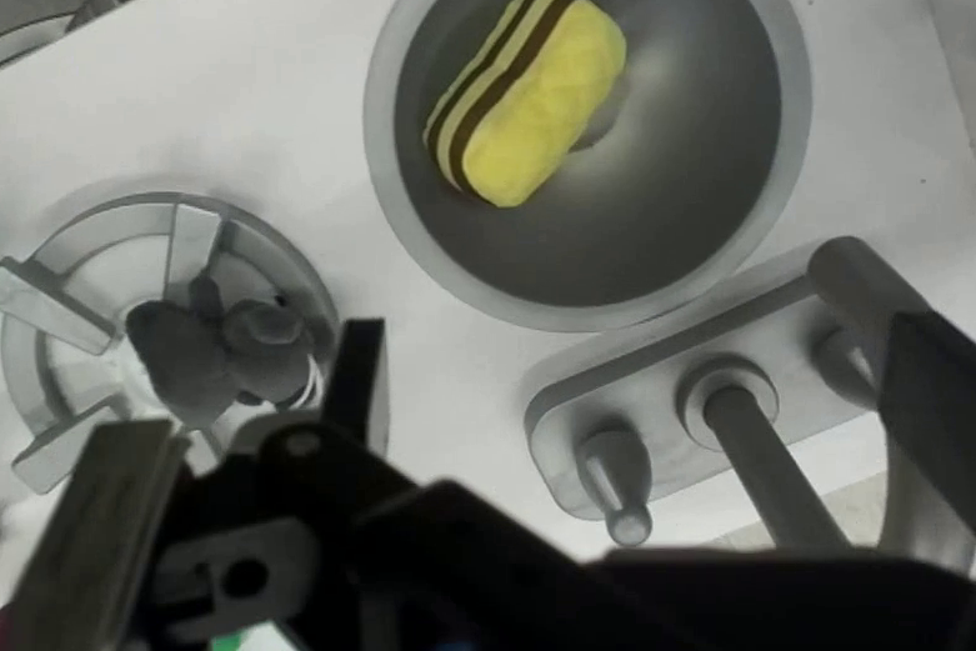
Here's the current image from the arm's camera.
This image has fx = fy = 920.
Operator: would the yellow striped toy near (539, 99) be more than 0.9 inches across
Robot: Yep
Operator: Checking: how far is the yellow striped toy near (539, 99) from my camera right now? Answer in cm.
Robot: 34.8 centimeters
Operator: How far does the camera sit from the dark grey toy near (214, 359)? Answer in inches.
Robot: 12.9 inches
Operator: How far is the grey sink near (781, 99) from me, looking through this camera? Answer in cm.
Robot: 35.1 centimeters
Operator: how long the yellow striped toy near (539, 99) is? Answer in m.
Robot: 0.087 meters
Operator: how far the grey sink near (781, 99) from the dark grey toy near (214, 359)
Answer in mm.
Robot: 233 millimeters
